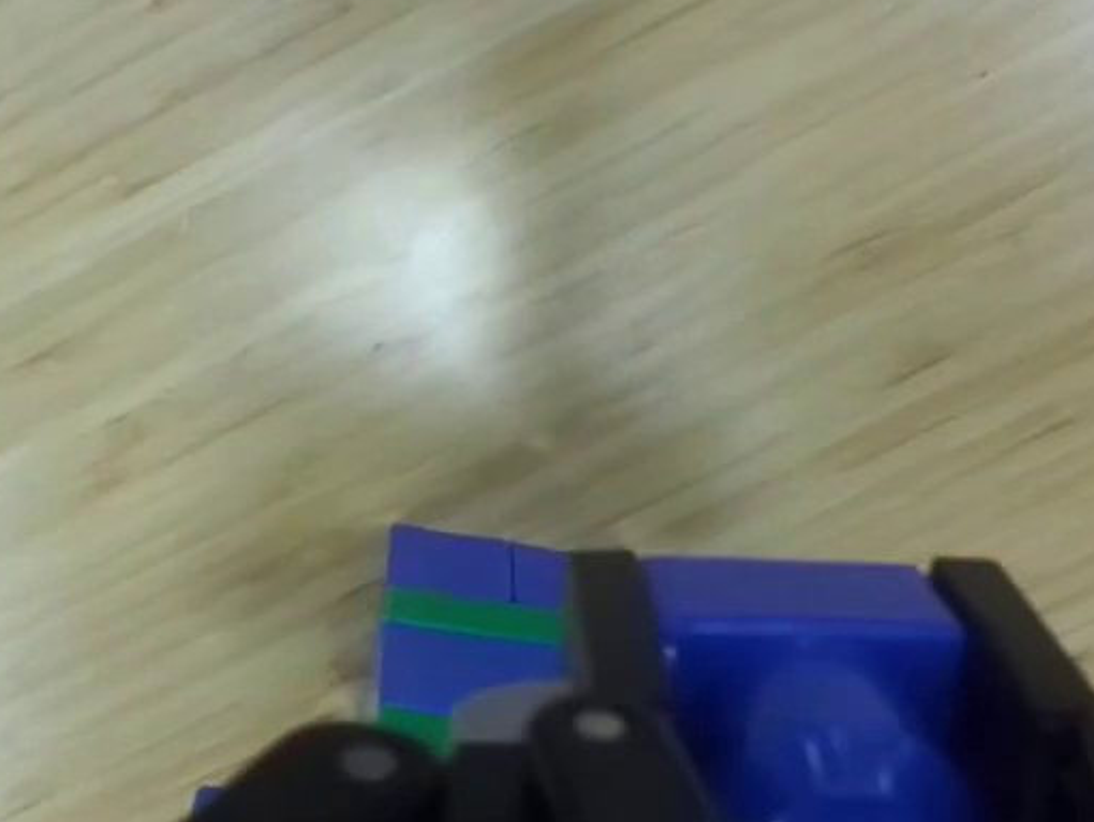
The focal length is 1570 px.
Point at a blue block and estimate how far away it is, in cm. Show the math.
Pixel: (440, 563)
Endpoints: (388, 554), (511, 573)
Size in the image = √((511 − 388)² + (573 − 554)²) = 124 px
True size ≈ 3.2 cm
Distance from the camera = focal length × true size / size in the image = 1570 × 3.2 / 124 = 40.5 cm
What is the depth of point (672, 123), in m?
0.379
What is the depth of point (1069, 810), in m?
0.130
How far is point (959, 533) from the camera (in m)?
0.422
